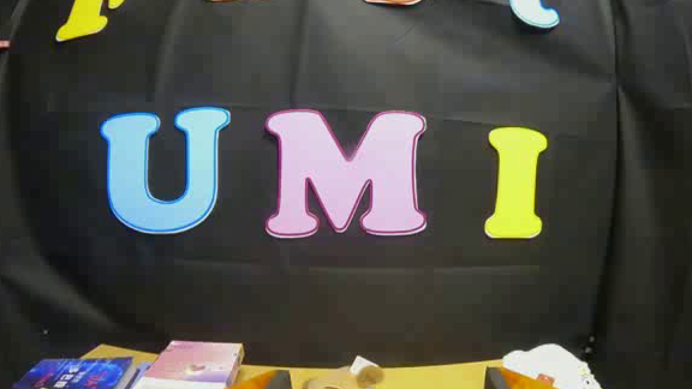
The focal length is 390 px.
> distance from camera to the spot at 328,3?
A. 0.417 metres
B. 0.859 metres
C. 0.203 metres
B. 0.859 metres
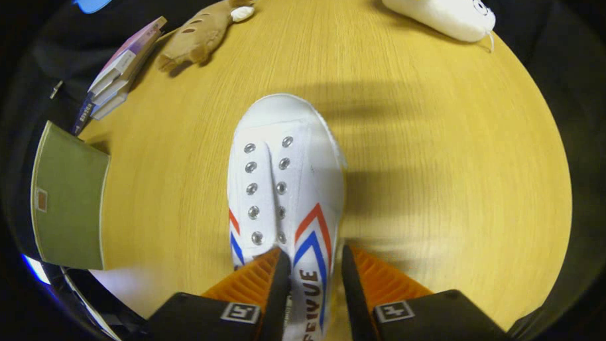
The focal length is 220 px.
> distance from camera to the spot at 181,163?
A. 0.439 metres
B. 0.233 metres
B. 0.233 metres
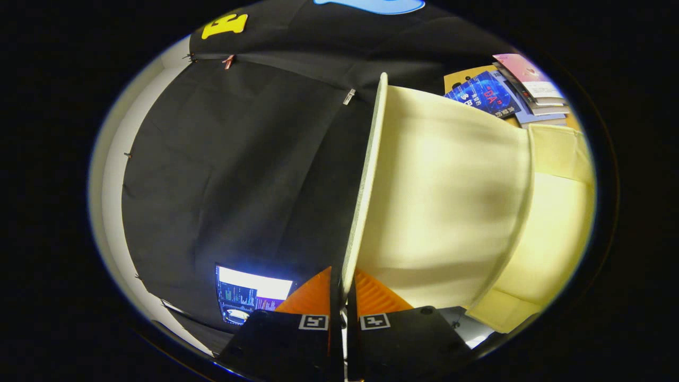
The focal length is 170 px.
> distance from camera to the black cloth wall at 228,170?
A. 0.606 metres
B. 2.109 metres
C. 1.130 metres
A. 0.606 metres
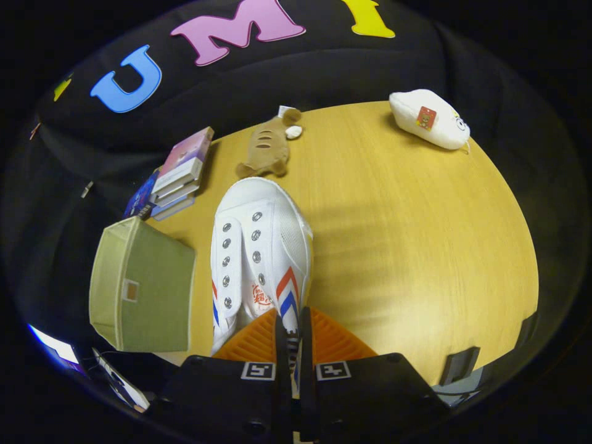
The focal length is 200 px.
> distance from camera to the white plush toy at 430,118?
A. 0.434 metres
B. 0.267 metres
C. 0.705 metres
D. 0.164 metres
B. 0.267 metres
